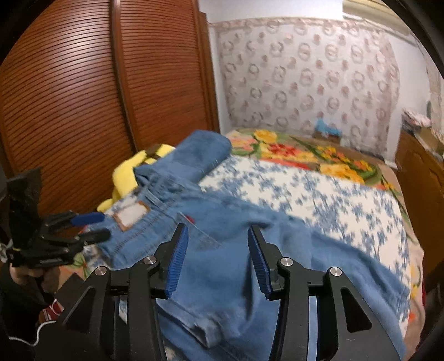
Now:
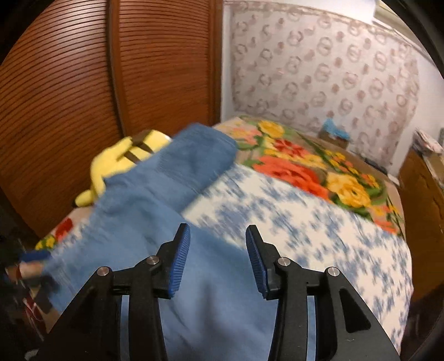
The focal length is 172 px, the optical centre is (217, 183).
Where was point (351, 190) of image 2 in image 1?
[344, 175]
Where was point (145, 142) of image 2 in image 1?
[157, 153]
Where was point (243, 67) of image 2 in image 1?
[234, 84]
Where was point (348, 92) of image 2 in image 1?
[333, 91]
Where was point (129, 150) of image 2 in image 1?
[144, 160]
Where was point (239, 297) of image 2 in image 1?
[235, 220]
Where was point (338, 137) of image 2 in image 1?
[330, 134]
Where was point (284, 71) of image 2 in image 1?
[271, 82]
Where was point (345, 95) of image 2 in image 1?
[331, 94]
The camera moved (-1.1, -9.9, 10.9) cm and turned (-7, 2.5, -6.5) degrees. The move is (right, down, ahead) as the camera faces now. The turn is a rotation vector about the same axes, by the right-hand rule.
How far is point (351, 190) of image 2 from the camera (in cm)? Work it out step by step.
Same point in image 1: (344, 175)
Lens distortion: too large to triangulate
Depth ≈ 72.0 cm
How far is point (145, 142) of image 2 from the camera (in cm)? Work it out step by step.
Same point in image 1: (157, 153)
Lens distortion: too large to triangulate
Depth ≈ 58.6 cm
